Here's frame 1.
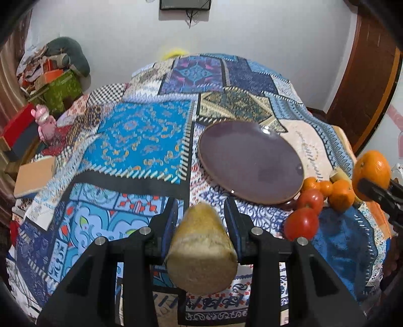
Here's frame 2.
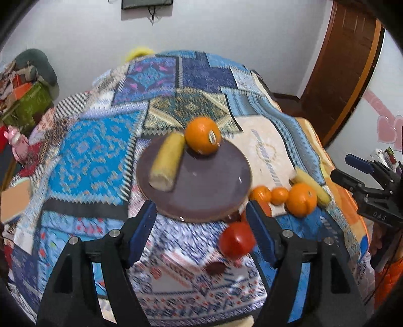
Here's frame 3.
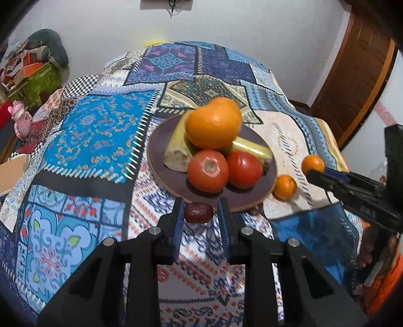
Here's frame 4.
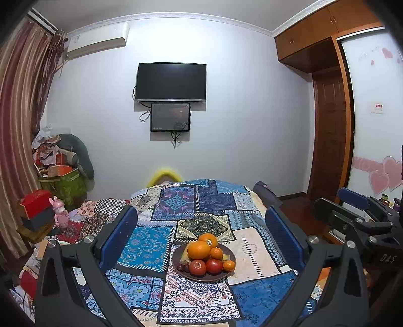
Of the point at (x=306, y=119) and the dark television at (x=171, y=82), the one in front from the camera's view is the dark television at (x=171, y=82).
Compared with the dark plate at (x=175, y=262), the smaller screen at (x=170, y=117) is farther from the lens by 108.8 cm.
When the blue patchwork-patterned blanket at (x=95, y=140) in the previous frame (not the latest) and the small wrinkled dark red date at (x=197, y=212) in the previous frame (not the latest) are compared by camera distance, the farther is the blue patchwork-patterned blanket.
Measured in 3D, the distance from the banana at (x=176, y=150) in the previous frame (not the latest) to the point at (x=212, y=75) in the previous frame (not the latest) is 34.7 cm.
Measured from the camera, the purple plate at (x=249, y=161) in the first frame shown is 26.0 cm away.
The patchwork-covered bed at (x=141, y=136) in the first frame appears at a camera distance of 28.0 cm.
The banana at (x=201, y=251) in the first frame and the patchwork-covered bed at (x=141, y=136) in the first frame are 26.2 cm apart.
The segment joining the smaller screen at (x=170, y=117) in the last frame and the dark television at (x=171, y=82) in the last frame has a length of 37.8 cm.
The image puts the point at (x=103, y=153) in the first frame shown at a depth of 23.7 cm.
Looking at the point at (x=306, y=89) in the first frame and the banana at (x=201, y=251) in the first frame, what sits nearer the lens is the banana at (x=201, y=251) in the first frame.
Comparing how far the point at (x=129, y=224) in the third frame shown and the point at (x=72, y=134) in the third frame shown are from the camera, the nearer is the point at (x=129, y=224) in the third frame shown.
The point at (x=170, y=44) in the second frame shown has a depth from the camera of 102.7 cm.
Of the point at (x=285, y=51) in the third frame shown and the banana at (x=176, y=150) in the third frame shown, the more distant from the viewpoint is the point at (x=285, y=51) in the third frame shown.
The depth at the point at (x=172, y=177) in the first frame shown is 22.1 cm.
